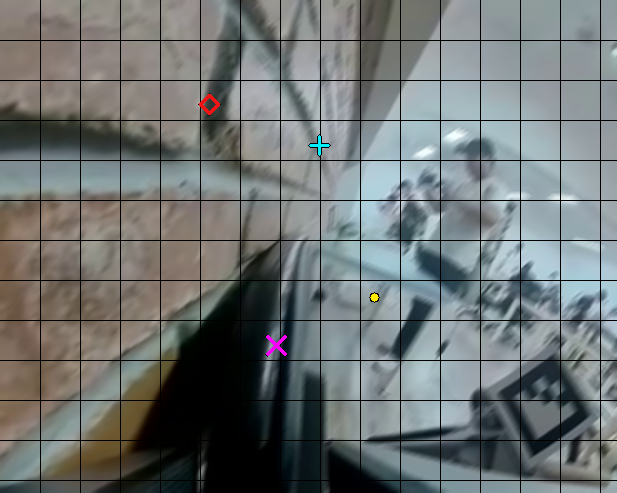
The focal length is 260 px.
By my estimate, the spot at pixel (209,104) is 7.9 cm from the camera.
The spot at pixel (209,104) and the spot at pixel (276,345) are 9.4 cm apart.
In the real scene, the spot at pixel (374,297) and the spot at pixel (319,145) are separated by 270.8 cm, point to point.
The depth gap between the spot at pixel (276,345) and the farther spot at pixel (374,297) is 278.8 cm.
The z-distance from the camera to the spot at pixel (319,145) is 37.9 cm.
